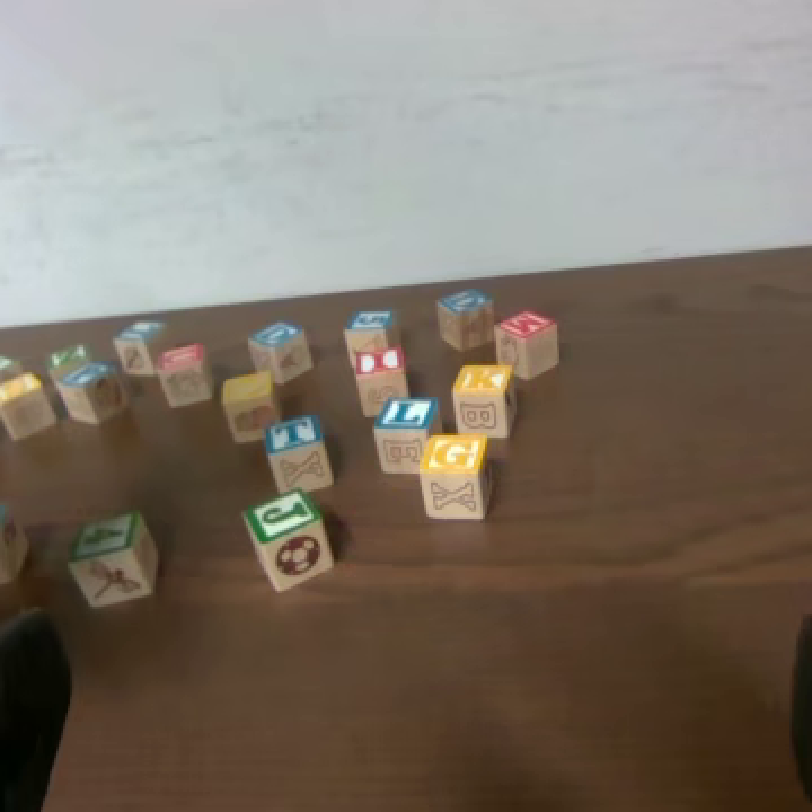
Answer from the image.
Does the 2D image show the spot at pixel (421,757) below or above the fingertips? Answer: below
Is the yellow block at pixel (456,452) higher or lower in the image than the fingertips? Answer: higher
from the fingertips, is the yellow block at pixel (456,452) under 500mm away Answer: yes
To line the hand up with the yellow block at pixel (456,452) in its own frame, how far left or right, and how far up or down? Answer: 15mm right and 98mm down
